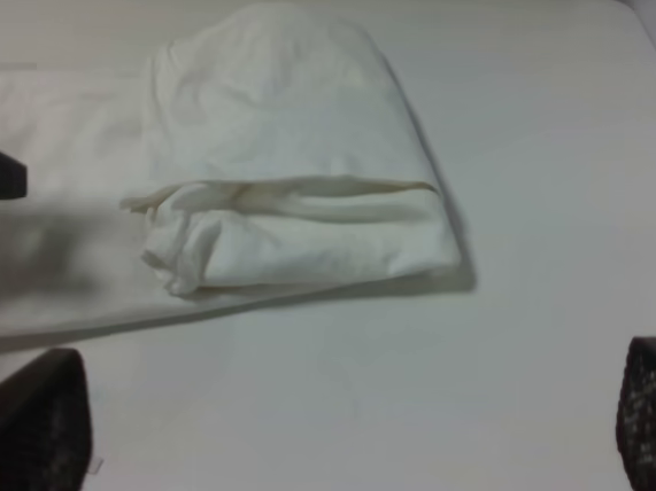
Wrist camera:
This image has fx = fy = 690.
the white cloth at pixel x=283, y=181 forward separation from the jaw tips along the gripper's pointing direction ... 34 cm.
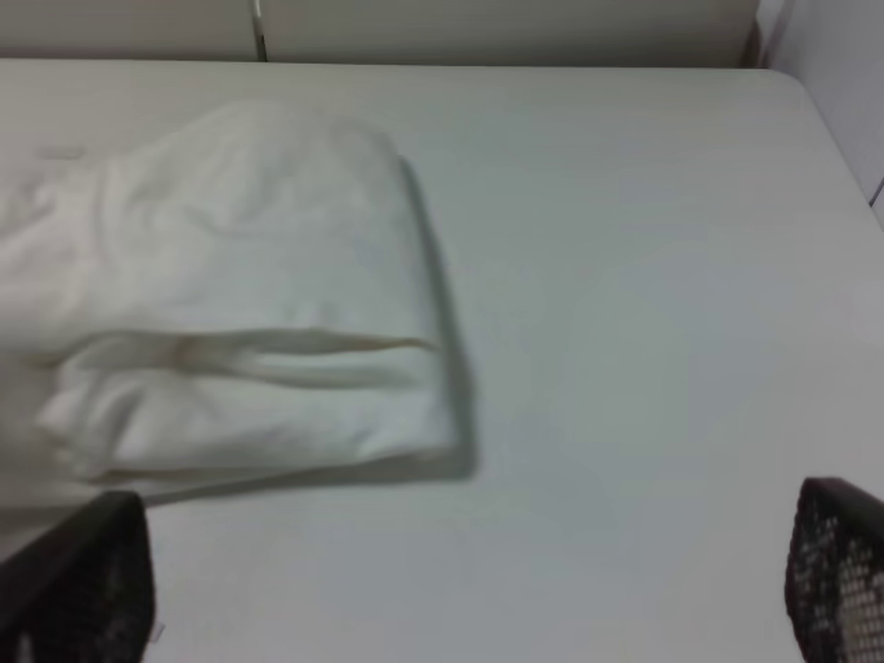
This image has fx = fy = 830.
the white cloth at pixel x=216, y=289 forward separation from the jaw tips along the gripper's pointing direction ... 33 cm.
